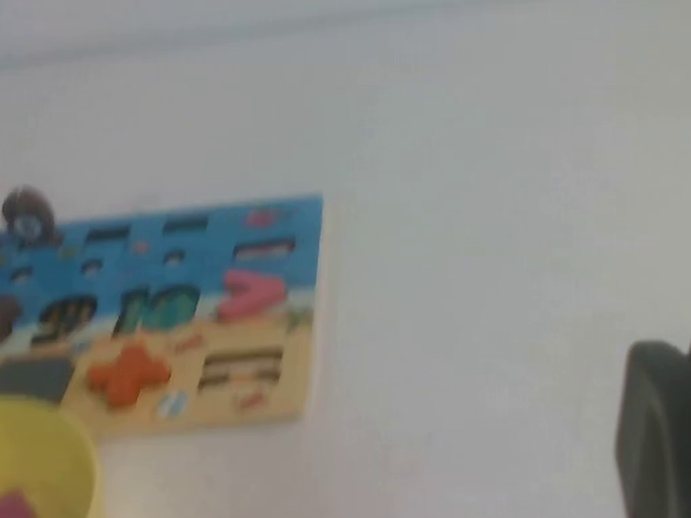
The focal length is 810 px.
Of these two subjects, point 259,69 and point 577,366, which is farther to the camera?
point 259,69

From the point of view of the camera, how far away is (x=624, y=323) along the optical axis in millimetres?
319

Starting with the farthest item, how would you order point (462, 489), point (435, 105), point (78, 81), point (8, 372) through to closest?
point (78, 81) → point (435, 105) → point (8, 372) → point (462, 489)

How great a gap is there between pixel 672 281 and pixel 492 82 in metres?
0.227

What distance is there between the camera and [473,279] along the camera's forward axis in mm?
359

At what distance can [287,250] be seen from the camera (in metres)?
0.400

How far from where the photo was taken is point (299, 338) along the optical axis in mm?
348

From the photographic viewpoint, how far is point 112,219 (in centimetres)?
45.9

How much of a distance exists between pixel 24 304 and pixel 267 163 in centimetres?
15.8

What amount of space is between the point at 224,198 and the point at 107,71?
26.8 centimetres

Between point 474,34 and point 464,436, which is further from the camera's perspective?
point 474,34

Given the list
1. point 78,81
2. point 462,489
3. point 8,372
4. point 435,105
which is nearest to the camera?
point 462,489

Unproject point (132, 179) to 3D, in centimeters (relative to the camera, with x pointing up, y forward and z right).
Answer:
(4.9, 50.0, -12.9)

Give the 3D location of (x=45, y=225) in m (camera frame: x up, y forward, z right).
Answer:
(0.019, 0.452, -0.164)

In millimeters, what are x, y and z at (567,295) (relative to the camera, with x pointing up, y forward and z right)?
(-15, 339, 93)

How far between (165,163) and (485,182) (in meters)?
0.207

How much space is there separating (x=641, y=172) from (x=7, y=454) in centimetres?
31.0

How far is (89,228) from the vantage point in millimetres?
456

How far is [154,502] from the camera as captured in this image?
28.9 centimetres

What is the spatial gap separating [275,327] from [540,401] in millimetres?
121

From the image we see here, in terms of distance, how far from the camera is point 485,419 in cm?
29.2

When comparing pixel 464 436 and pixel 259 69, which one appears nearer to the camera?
pixel 464 436

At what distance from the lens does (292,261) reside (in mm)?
393
